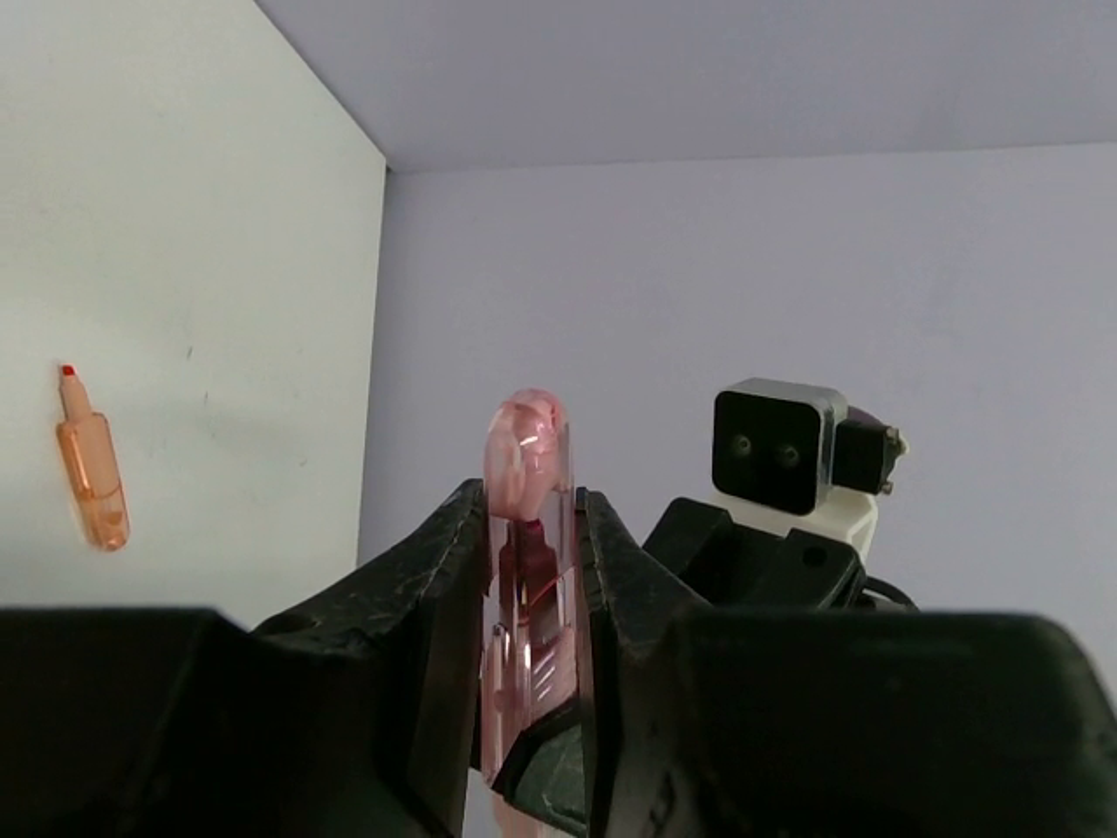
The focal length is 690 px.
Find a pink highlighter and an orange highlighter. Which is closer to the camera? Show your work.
Pink highlighter: at (529, 673), depth ≈ 13.3 cm
Orange highlighter: at (82, 435), depth ≈ 38.6 cm
Depths: 13.3 < 38.6
Closer to the camera: pink highlighter
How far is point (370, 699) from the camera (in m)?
0.063
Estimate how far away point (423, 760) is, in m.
0.086
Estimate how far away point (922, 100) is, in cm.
65.1
